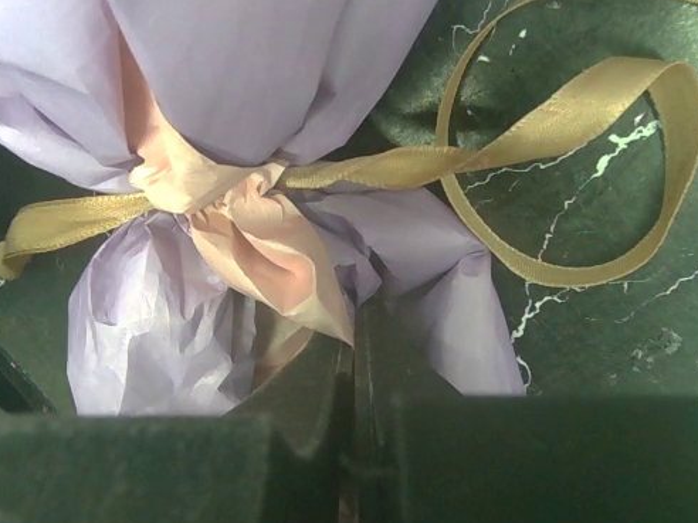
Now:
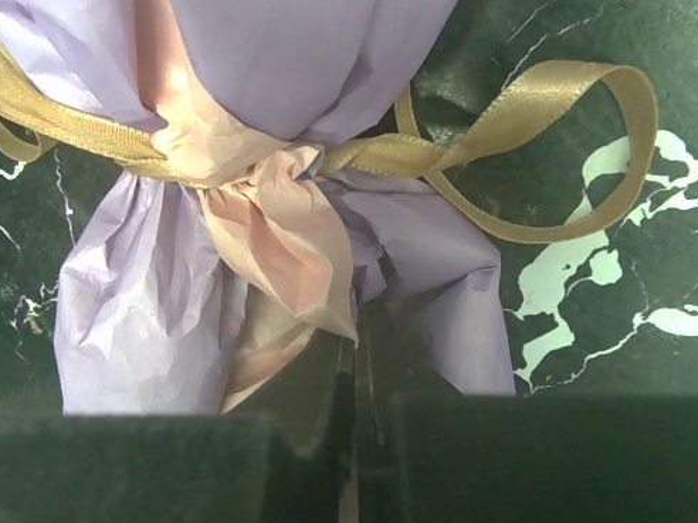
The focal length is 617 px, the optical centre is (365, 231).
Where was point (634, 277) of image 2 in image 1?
out of view
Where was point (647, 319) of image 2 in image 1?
out of view
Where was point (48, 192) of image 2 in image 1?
hidden
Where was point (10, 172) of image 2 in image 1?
hidden
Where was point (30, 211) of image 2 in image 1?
hidden
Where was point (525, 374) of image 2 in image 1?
hidden
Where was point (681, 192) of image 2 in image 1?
out of view
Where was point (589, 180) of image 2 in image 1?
out of view
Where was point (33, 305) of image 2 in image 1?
hidden
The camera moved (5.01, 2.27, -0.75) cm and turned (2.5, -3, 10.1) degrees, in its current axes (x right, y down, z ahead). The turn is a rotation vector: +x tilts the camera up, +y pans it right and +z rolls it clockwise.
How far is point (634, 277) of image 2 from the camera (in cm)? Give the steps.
Match in image 1: out of view, so can't triangulate
Depth ~ 13.2 cm
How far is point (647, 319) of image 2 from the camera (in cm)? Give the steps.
Match in image 1: out of view, so can't triangulate
Depth ~ 13.5 cm
